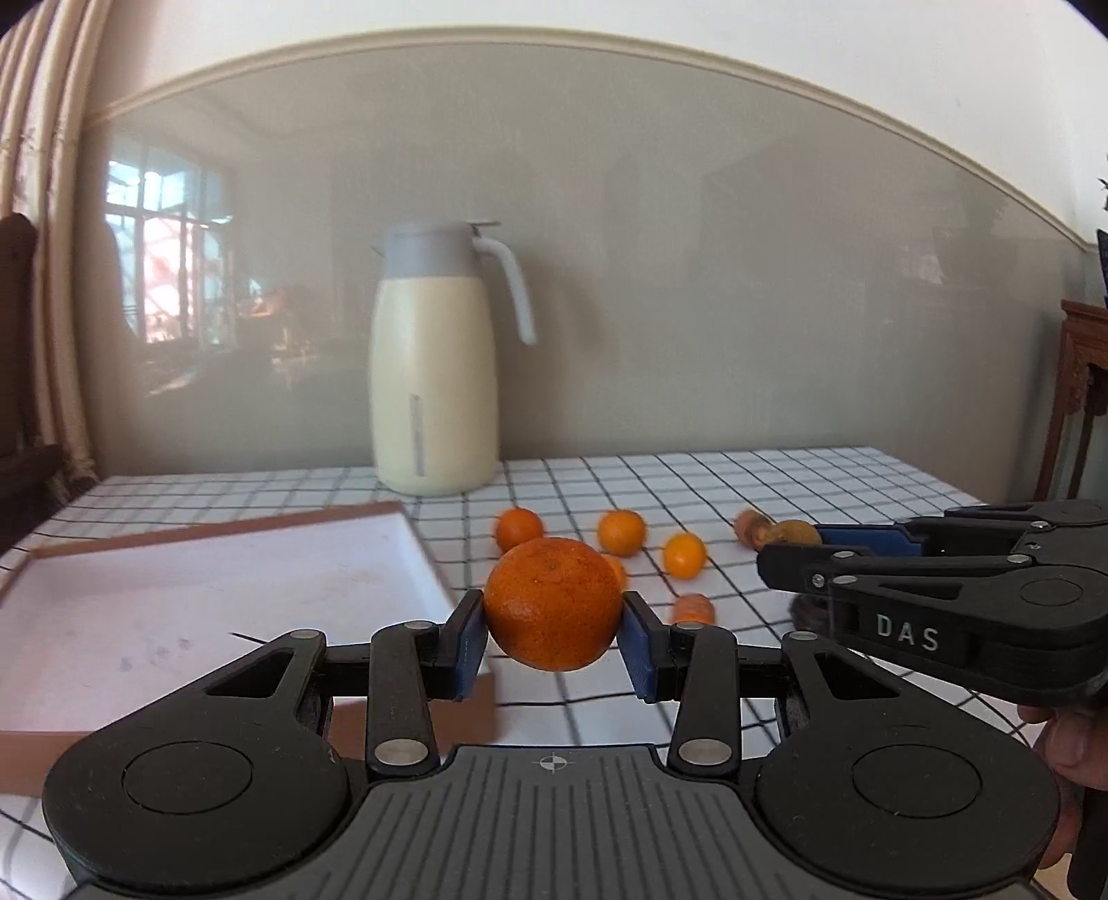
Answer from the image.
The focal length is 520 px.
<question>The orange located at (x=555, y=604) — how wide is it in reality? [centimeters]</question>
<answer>3.6 centimeters wide.</answer>
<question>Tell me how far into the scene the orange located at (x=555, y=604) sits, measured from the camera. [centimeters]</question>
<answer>Somewhere near 12.8 centimeters.</answer>
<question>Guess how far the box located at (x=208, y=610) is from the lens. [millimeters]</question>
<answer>299 millimeters.</answer>
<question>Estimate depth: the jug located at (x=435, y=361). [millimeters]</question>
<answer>It's about 476 millimeters away.</answer>
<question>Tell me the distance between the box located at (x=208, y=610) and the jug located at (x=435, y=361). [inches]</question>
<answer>Roughly 11.8 inches in a straight line.</answer>
